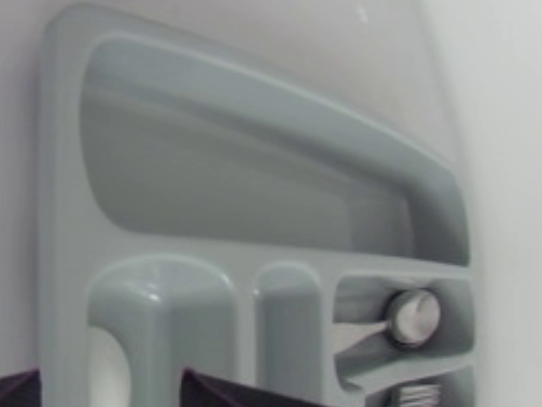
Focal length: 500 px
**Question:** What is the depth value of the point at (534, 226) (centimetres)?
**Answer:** 62.8 cm

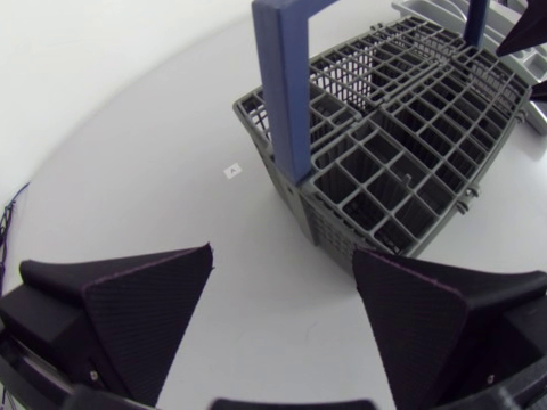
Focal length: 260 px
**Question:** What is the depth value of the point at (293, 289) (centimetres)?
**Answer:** 22.3 cm

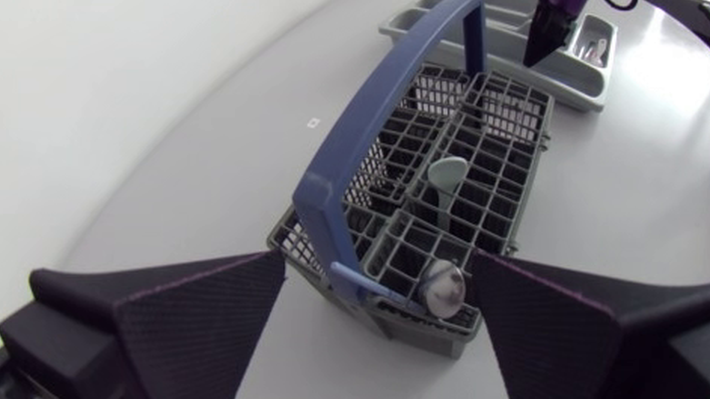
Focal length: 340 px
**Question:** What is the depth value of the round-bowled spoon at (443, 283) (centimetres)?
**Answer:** 16.0 cm

